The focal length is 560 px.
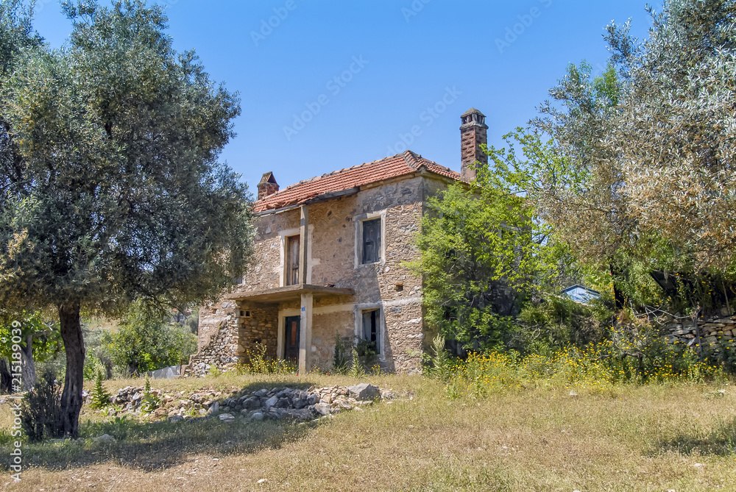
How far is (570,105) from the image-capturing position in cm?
988

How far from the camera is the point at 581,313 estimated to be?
49.4 feet

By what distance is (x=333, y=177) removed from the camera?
19062 mm

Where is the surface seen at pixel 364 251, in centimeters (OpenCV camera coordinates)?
(-10, 18, 1722)

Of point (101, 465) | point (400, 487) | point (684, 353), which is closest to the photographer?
point (400, 487)

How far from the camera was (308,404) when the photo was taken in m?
12.0

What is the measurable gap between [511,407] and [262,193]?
47.2 feet

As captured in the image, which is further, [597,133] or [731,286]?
[731,286]

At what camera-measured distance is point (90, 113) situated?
30.2 ft

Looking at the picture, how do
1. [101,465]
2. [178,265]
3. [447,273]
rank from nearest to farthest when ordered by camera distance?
[101,465] < [178,265] < [447,273]

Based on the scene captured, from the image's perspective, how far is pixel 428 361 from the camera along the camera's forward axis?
1498 centimetres

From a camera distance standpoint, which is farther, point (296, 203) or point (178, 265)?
point (296, 203)

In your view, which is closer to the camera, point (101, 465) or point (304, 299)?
point (101, 465)

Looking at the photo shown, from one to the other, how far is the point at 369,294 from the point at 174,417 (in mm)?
6524

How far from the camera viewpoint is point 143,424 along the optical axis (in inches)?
448

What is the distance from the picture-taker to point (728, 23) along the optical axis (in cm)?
729

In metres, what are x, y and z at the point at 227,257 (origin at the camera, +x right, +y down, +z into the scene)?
(-2.85, 0.24, 11.21)

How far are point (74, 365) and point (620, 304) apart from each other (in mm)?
12320

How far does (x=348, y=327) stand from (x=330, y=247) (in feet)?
8.70

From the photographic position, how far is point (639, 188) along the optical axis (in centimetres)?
668

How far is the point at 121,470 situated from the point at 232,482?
5.98 feet

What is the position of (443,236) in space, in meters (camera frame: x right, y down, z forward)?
(2.07, -0.26, 15.23)

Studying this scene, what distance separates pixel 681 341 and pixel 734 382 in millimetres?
1962
